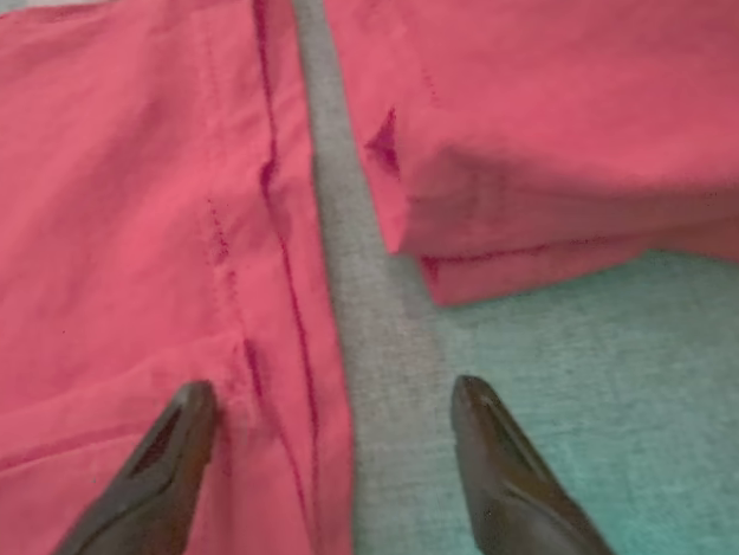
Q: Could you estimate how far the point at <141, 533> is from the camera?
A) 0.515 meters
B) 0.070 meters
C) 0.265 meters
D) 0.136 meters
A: B
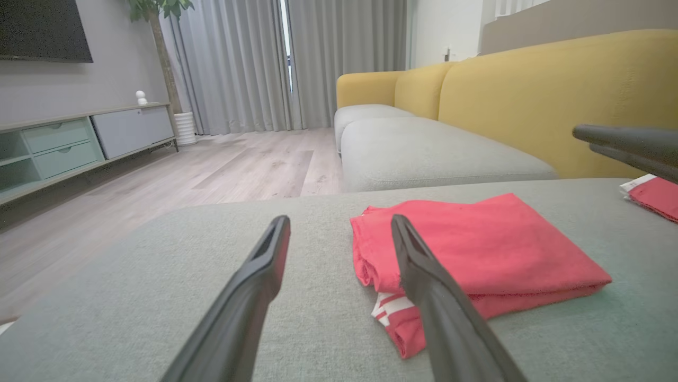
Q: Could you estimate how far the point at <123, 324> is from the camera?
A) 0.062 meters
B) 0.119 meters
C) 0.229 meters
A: C
